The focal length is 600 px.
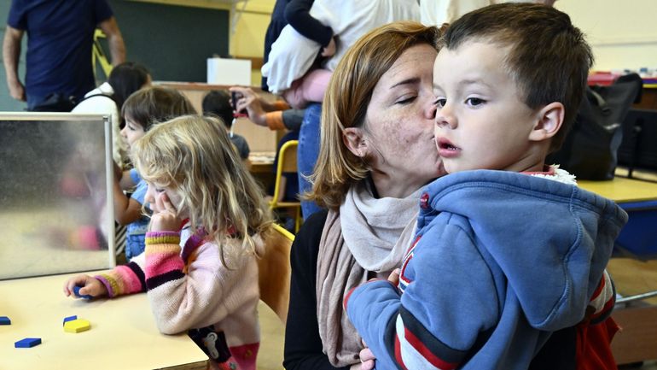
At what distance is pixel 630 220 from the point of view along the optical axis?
86.7 inches

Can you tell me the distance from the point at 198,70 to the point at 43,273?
5638 millimetres

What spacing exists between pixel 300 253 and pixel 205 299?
36 centimetres

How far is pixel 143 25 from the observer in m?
6.59

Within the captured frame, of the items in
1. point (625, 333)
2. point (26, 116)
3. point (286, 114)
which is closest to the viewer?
point (26, 116)

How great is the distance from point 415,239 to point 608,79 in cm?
457

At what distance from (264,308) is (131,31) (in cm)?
436

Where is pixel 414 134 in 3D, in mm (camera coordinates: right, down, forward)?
(152, -89, 1054)

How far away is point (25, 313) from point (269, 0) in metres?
6.63

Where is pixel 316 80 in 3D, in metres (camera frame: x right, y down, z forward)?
(-0.05, -0.40, 2.29)

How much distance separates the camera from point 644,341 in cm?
267

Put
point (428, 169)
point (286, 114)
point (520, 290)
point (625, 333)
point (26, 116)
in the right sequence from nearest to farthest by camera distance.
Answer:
point (520, 290) < point (428, 169) < point (26, 116) < point (625, 333) < point (286, 114)

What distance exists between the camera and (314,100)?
7.57 ft

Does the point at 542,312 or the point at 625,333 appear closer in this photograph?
the point at 542,312

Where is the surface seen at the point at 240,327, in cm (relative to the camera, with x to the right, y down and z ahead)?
(-24, 39, 164)

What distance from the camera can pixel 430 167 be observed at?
107cm

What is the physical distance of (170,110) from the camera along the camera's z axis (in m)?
2.40

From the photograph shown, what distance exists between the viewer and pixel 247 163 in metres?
3.84

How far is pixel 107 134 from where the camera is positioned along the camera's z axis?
1.57m

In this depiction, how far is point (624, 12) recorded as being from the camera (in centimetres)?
536

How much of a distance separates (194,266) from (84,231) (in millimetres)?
335

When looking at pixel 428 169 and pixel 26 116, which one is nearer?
pixel 428 169

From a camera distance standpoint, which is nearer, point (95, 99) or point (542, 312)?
point (542, 312)
